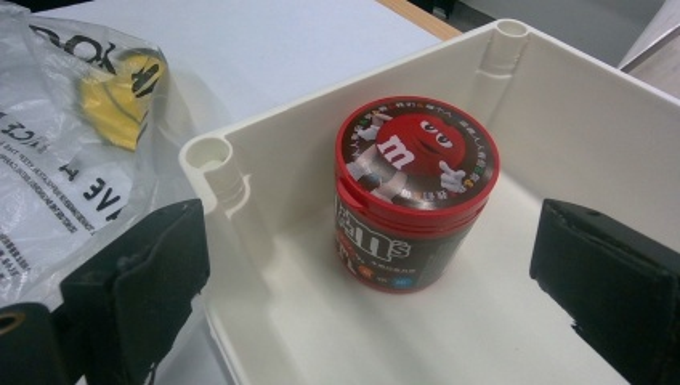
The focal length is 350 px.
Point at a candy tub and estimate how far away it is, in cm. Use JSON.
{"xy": [412, 193], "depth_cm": 12.3}
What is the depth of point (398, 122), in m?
0.143
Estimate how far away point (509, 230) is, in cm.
20.1
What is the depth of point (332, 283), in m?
0.179
